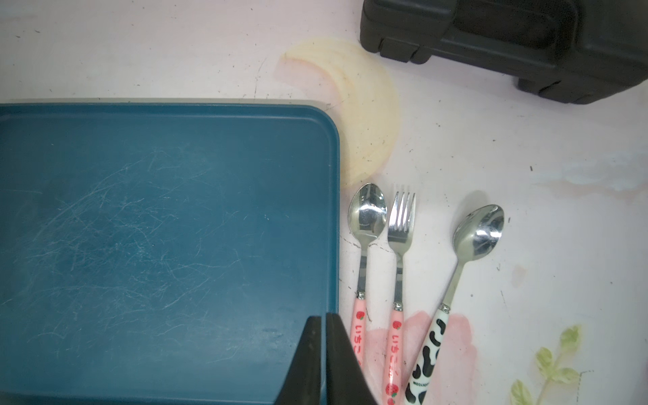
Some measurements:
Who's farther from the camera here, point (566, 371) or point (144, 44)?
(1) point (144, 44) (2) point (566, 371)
1
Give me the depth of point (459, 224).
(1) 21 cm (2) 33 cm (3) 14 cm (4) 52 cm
1
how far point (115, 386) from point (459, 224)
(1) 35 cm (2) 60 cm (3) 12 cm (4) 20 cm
1
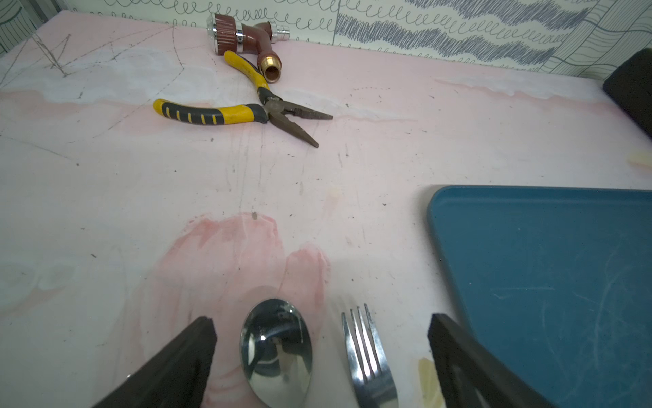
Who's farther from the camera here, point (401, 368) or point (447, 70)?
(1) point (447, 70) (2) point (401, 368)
1
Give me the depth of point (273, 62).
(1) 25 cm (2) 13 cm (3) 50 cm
1
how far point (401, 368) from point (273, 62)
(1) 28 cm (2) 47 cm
1
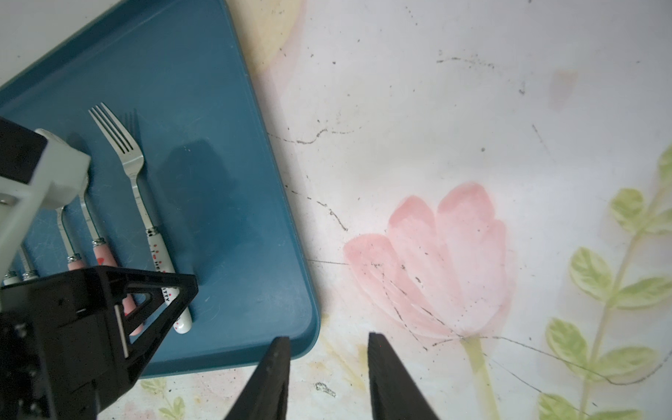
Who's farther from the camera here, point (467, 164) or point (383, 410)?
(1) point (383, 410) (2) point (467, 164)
2
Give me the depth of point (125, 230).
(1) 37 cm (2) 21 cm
2
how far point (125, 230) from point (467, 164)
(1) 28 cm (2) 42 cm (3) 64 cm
1
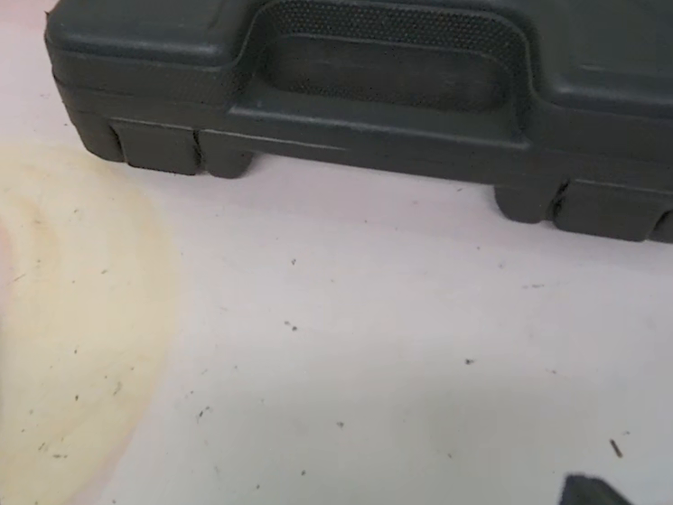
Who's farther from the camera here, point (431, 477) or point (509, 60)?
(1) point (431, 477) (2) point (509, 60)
2
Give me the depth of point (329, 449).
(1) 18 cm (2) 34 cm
1
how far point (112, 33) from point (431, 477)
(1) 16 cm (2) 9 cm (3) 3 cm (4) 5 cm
1
